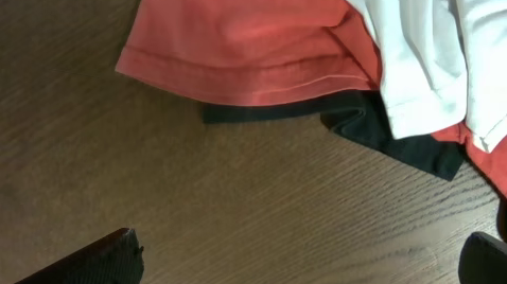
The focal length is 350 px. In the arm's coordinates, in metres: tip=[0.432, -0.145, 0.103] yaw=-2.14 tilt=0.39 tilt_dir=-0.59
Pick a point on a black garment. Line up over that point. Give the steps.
Black garment: at (353, 118)
Spot straight below the gripper: (299, 173)
Offset right in the image ≈ 0.031 m
Offset up in the image ≈ 0.034 m
Image right, in the arm's axes = (cos(yaw), sin(yaw)) = (cos(-2.14), sin(-2.14)) = (-0.539, -0.842)
Image up, in the arm's axes = (-sin(yaw), cos(yaw)) = (0.842, -0.539)
Move = offset right × image right + offset up × image up = 0.031 × (-0.539, -0.842) + 0.034 × (0.842, -0.539) = (0.012, -0.044) m
Target = tip + move = (0.432, -0.145) + (0.012, -0.044) = (0.444, -0.189) m
Distance to move = √(0.012² + (-0.044)²) = 0.046 m
Lined up already (within 0.02 m)? 0.046 ≥ 0.02, so no
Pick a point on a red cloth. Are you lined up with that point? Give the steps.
Red cloth: at (250, 38)
Spot straight below the gripper: (299, 173)
Offset right in the image ≈ -0.028 m
Offset up in the image ≈ 0.078 m
Image right, in the arm's axes = (cos(yaw), sin(yaw)) = (cos(-2.14), sin(-2.14)) = (-0.539, -0.842)
Image up, in the arm's axes = (-sin(yaw), cos(yaw)) = (0.842, -0.539)
Move = offset right × image right + offset up × image up = -0.028 × (-0.539, -0.842) + 0.078 × (0.842, -0.539) = (0.081, -0.018) m
Target = tip + move = (0.432, -0.145) + (0.081, -0.018) = (0.513, -0.163) m
Distance to move = √(0.081² + (-0.018)²) = 0.083 m
Lined up (within 0.02 m)? 0.083 ≥ 0.02, so no
